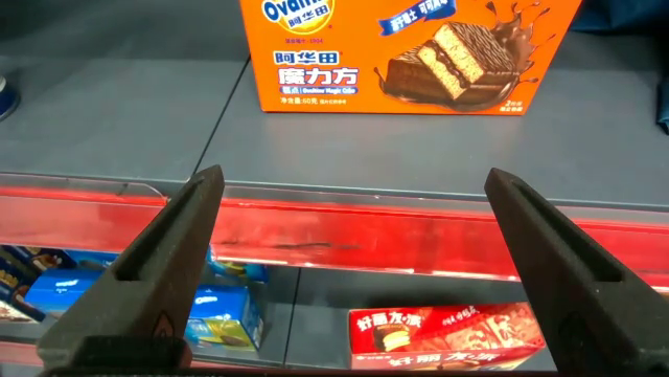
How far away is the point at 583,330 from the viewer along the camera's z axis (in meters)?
0.074

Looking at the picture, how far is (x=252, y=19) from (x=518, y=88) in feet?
0.545

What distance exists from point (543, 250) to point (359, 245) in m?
0.115

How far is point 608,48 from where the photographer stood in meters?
0.275

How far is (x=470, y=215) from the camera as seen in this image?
7.21 inches

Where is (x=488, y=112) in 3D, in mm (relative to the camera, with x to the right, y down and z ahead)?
(104, -50, 227)

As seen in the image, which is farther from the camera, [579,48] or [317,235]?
[579,48]

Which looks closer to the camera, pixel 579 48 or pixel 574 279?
pixel 574 279

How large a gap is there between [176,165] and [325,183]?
3.66 inches

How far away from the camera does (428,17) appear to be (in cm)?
18.3

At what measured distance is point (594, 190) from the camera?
0.620 ft

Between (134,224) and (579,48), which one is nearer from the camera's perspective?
(134,224)

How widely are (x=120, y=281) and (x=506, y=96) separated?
227 mm

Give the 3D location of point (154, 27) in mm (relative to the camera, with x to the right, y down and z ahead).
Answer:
(-169, -151, 320)

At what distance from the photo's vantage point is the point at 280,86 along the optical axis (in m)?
0.219

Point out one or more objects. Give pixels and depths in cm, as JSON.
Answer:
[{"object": "orange box", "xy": [407, 52], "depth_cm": 19.8}]

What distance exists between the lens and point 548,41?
0.190 metres

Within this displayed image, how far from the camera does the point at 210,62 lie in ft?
0.918
